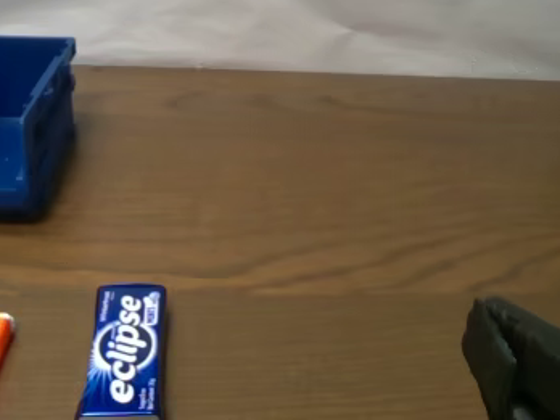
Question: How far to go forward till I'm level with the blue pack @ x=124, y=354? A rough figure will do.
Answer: 4 inches

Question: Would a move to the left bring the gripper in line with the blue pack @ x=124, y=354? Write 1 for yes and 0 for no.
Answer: 1

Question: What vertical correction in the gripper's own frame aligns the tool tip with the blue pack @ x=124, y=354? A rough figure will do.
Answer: down by 6 inches

